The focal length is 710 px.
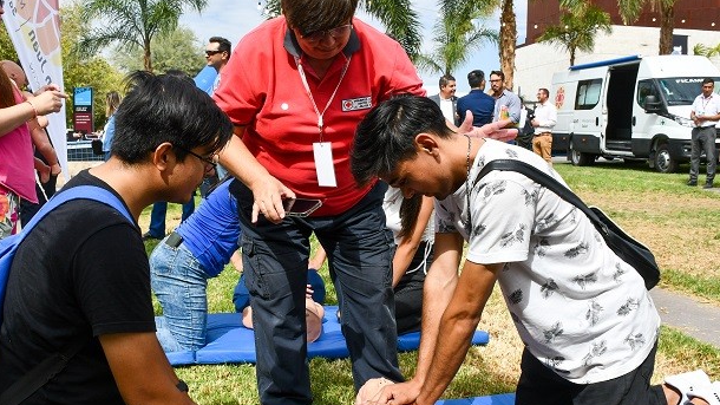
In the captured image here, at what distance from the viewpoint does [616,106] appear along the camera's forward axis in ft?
60.5

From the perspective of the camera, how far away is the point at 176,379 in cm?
190

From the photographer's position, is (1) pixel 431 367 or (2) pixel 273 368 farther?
(2) pixel 273 368

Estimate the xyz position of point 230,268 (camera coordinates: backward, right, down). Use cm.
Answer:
(-679, -124, 63)

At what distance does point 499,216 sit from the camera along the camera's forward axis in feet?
6.91

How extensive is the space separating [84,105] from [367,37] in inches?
970

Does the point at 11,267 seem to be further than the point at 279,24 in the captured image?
No

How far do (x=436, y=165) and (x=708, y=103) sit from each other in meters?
12.4

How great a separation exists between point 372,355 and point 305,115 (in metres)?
1.03

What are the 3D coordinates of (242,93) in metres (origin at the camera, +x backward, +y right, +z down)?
(-2.74, -0.45, -0.42)

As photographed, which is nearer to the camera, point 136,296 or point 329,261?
point 136,296

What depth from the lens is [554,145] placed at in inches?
804

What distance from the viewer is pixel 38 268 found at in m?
1.65

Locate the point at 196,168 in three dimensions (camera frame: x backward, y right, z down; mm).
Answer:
(-1865, -431, -90)

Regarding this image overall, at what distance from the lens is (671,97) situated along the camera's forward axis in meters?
15.9

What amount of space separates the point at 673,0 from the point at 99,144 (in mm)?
17692

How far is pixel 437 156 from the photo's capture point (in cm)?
222

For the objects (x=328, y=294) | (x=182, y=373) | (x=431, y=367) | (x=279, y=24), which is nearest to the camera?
(x=431, y=367)

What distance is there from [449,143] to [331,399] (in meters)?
1.89

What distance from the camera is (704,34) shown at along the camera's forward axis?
129 feet

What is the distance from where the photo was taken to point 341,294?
301 cm

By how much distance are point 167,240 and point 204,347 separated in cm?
68

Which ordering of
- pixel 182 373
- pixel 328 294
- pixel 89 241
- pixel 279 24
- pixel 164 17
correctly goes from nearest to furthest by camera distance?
1. pixel 89 241
2. pixel 279 24
3. pixel 182 373
4. pixel 328 294
5. pixel 164 17
